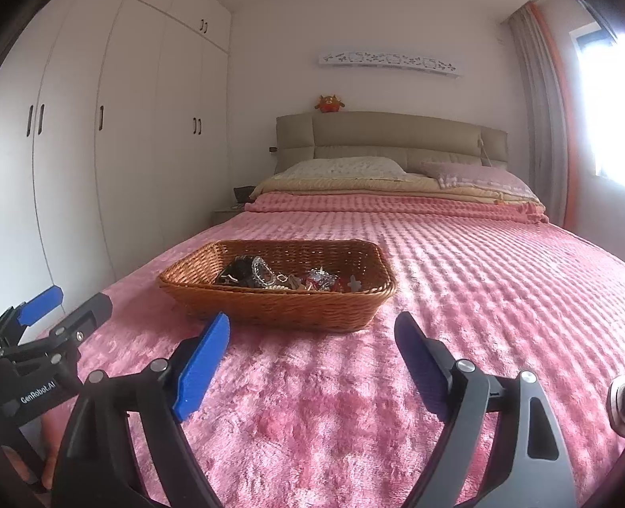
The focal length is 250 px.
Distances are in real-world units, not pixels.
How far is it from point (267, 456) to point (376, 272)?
0.24 metres

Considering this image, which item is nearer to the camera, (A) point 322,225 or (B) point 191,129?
(A) point 322,225

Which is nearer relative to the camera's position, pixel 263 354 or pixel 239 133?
pixel 263 354

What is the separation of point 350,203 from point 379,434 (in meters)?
1.00

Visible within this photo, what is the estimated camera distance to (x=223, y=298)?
244 mm

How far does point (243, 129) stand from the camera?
6.086 feet

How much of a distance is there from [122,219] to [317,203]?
0.98 m

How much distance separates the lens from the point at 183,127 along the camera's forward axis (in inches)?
52.34

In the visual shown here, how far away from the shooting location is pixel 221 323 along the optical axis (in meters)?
0.10

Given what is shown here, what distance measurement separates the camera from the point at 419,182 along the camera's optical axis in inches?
44.02

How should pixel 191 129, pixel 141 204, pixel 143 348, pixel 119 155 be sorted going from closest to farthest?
pixel 143 348, pixel 119 155, pixel 141 204, pixel 191 129

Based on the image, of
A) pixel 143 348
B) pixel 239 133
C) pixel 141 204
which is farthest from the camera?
pixel 239 133

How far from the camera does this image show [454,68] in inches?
51.49

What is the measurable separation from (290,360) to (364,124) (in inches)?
68.38

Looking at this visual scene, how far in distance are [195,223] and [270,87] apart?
4.192 feet

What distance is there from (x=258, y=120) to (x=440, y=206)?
1.59m

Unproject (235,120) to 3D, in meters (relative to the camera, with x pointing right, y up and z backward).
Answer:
(-0.674, 1.163, -1.834)

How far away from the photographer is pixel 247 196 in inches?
79.26

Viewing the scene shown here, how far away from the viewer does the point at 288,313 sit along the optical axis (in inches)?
9.84

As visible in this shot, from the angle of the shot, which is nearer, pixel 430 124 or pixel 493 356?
pixel 493 356

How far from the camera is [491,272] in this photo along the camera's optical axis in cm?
37.8

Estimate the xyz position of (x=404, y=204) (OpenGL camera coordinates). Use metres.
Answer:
(0.418, 0.224, -1.051)

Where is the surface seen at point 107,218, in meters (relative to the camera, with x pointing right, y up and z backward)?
(-0.972, 0.168, -0.852)
